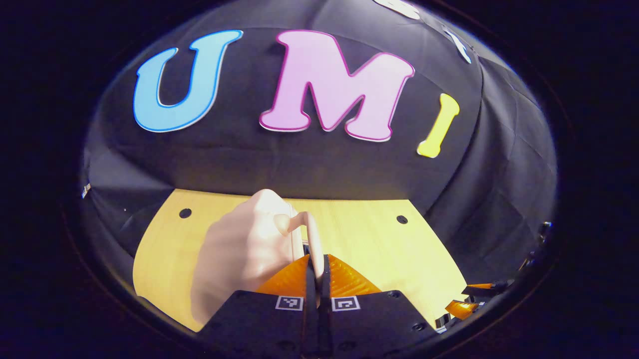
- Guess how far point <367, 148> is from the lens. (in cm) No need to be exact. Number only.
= 45
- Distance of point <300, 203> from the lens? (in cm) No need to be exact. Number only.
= 63
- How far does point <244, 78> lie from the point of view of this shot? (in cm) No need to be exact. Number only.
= 24
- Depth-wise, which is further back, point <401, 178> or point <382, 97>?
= point <401, 178>
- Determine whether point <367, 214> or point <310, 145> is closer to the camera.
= point <310, 145>
